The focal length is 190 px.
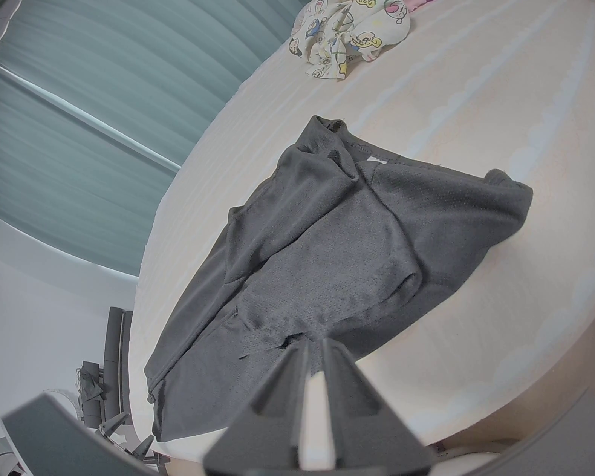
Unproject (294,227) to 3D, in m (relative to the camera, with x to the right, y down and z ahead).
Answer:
(-0.002, -0.008, 0.157)

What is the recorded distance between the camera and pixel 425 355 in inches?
3.19

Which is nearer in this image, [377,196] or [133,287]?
[377,196]

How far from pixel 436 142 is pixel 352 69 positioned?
22.1cm

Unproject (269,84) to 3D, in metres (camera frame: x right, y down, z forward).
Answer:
(-0.089, -0.462, 0.498)

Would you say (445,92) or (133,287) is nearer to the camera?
(445,92)

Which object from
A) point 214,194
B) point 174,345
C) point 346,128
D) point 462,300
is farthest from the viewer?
point 214,194

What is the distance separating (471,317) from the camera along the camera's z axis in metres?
0.073

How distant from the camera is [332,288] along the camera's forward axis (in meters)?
0.116

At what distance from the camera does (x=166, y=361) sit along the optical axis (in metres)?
0.272

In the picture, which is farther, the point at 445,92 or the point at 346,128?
the point at 346,128

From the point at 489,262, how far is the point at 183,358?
0.356 m

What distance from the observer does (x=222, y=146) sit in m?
0.526

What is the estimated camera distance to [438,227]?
92mm

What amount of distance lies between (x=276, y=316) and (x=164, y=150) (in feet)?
5.812

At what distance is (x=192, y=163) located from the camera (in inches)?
32.68

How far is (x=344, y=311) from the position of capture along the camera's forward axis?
0.332 feet

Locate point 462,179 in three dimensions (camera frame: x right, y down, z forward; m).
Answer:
(0.086, -0.031, 0.079)

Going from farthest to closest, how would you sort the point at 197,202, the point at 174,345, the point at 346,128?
the point at 197,202 > the point at 174,345 > the point at 346,128

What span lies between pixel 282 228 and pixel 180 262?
0.353 meters

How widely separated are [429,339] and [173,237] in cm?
63.6

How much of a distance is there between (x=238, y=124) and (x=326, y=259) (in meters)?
0.550

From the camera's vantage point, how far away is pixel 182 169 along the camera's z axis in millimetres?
1033
